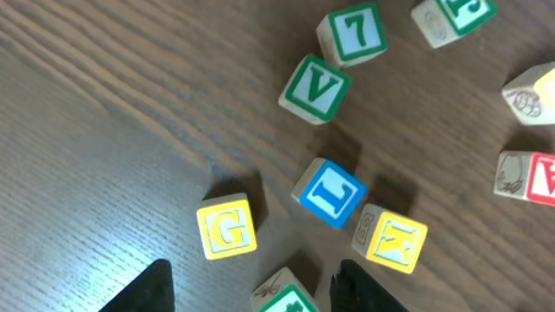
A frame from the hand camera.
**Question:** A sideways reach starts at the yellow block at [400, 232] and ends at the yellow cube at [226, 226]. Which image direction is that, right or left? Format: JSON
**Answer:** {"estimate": "left"}

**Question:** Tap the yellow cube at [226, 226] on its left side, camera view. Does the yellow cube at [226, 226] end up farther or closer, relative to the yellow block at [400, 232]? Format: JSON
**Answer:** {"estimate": "closer"}

